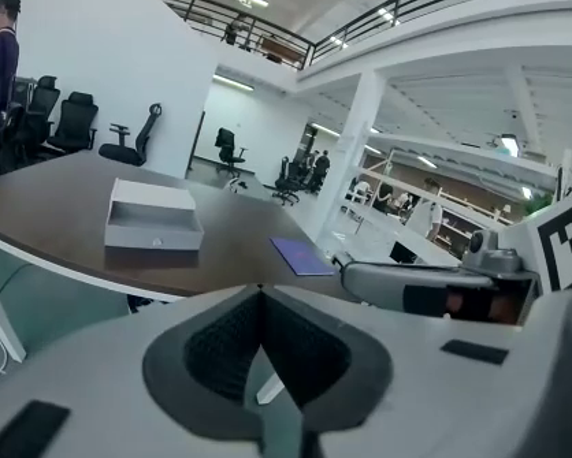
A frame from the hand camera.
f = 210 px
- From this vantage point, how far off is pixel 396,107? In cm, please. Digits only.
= 334.3
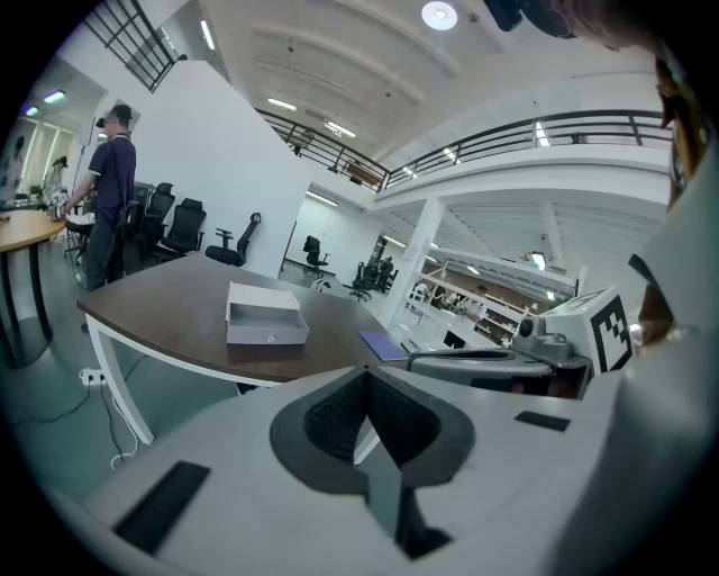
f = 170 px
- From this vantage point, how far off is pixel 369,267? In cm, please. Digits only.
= 570.7
